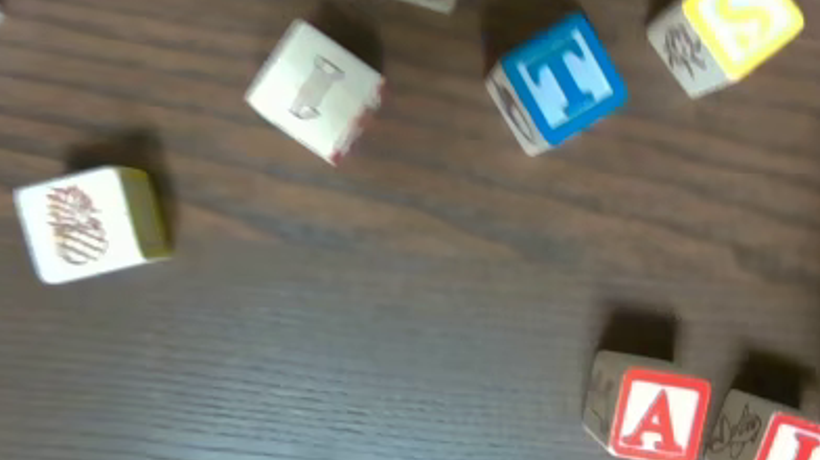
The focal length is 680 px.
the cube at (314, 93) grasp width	34 mm
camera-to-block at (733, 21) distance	209 mm
